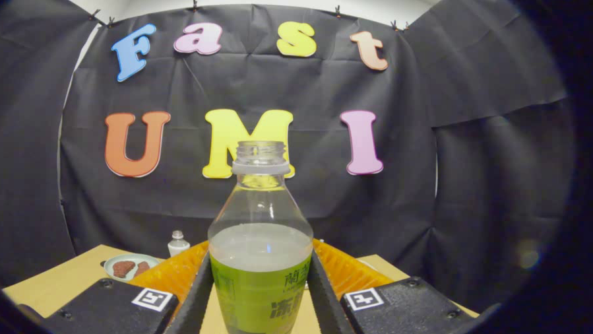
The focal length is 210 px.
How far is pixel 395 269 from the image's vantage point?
621 mm

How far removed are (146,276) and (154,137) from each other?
0.769 m

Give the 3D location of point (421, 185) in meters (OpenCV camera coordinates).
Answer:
(0.613, 0.110, 0.895)

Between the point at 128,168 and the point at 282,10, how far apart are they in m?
1.129

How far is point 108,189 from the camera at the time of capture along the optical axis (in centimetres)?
59.0

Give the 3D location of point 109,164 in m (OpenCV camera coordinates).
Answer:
(-0.727, 0.001, 0.597)

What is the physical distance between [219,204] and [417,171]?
2.897 ft

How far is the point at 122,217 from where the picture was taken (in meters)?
0.604

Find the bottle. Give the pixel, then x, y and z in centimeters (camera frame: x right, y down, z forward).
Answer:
(260, 245), at (-1.6, 4.4, 9.6)

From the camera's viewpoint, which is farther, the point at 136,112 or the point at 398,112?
the point at 398,112

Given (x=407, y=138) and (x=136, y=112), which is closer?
(x=136, y=112)

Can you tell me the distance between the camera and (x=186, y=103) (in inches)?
27.67

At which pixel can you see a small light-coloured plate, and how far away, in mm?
(130, 267), 457 mm

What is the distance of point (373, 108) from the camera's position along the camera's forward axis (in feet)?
2.835

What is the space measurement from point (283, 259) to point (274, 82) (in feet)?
2.728

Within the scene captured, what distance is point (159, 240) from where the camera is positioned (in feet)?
2.124

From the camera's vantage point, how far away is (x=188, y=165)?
697 mm

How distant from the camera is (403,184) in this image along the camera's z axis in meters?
0.881

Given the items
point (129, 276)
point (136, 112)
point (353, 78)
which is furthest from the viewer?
point (353, 78)

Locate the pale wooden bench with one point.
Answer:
[52,287]

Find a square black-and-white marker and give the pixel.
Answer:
(151,298)
